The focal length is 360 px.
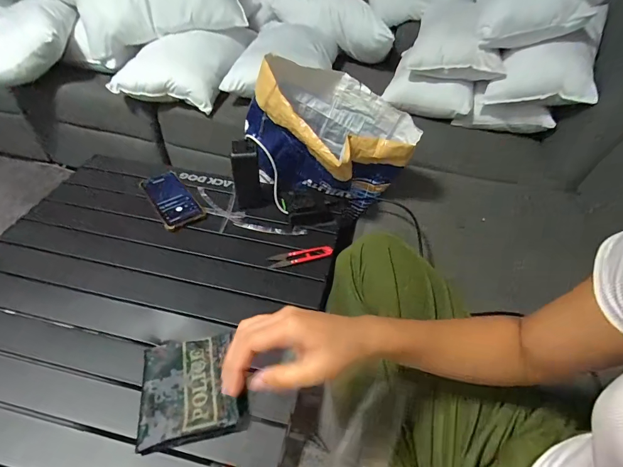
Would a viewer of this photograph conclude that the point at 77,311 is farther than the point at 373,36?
No

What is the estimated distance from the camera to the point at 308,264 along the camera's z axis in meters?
0.639

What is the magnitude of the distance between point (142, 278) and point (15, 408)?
0.755 feet

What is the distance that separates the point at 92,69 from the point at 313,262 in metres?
1.077

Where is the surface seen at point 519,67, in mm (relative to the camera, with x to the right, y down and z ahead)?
(546, -435, 940)

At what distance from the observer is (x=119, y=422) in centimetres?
45.0

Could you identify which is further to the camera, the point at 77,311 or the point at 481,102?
the point at 481,102

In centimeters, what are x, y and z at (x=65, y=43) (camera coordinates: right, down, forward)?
(-73.0, -56.3, 106.2)

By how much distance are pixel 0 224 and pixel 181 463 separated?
1.396m

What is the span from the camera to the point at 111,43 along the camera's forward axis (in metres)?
1.093

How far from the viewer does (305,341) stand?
294 millimetres

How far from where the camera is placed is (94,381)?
483 mm

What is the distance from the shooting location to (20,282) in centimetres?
58.4

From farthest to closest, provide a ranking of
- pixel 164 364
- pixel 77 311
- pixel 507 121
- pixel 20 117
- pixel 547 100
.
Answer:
pixel 20 117 > pixel 507 121 > pixel 547 100 > pixel 77 311 > pixel 164 364

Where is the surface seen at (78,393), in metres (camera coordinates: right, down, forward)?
(-0.307, 0.211, 0.471)

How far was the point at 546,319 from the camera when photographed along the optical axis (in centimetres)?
33.4

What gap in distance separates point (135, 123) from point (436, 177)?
93.5 cm

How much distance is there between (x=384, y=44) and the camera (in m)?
1.250

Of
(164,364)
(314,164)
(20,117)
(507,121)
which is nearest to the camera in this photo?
(164,364)

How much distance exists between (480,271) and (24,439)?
81.3 cm

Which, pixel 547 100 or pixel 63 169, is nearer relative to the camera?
pixel 547 100

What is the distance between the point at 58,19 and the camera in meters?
1.080

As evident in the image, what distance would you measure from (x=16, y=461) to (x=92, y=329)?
0.563 feet
